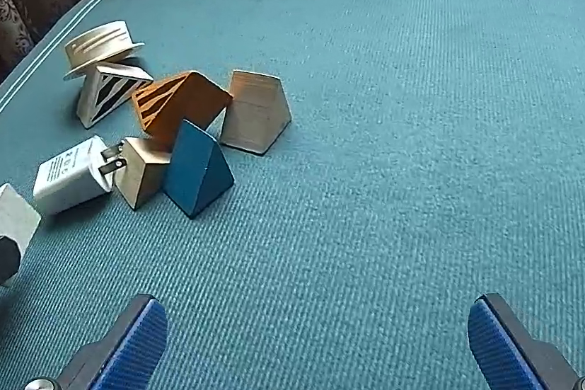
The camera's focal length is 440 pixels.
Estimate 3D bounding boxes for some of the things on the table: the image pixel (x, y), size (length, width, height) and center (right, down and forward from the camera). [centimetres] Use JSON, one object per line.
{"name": "blue triangular block", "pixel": [197, 172], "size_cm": [3.0, 2.9, 2.5], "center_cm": [-4.8, -1.1, 20.2]}

